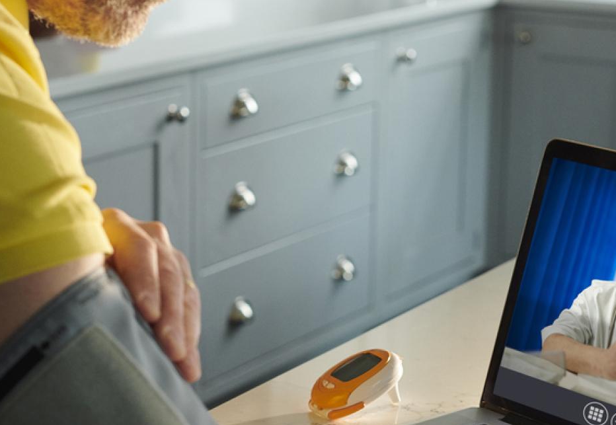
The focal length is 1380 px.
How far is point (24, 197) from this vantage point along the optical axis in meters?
0.76

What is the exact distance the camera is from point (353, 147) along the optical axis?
11.7ft

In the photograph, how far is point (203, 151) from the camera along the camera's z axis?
3.05 metres

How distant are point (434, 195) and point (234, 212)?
0.98 meters

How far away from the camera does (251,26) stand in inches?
130

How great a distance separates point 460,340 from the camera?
153 cm

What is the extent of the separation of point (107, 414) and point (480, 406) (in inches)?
23.9

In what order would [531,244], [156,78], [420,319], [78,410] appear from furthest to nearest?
[156,78], [420,319], [531,244], [78,410]

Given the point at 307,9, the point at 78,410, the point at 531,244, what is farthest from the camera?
the point at 307,9

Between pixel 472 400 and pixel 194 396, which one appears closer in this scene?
pixel 194 396

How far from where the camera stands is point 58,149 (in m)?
0.79

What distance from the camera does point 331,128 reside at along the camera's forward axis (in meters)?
3.47

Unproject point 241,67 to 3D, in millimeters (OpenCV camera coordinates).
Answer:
(-145, -319, 3113)

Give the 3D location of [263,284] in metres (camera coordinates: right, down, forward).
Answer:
(-0.11, 0.17, 3.34)

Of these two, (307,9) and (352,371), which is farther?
(307,9)

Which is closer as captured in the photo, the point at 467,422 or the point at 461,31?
the point at 467,422

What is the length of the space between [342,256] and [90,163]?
1.05 meters

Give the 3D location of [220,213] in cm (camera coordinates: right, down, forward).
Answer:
(-20, 0, 314)

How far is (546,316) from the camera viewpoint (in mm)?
1235

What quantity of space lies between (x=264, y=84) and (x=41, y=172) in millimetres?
2430

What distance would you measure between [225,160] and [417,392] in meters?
1.80

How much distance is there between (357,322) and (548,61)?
988 millimetres

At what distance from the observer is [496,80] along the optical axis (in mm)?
4168
